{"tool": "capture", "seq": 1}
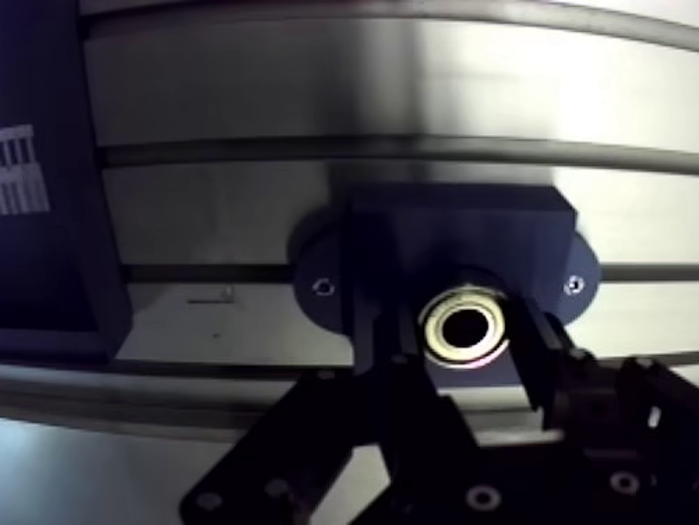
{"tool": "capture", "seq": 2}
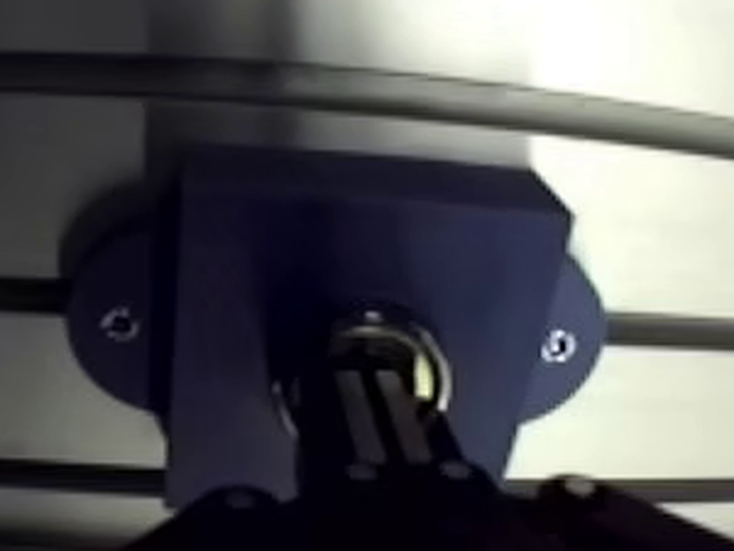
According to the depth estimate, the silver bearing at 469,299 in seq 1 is 17.1 centimeters from the camera.
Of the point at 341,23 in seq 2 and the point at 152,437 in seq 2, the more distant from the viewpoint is the point at 152,437 in seq 2.
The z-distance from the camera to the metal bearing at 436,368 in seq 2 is 18.1 centimeters.
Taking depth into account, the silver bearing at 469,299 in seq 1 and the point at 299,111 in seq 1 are 8.5 centimeters apart.
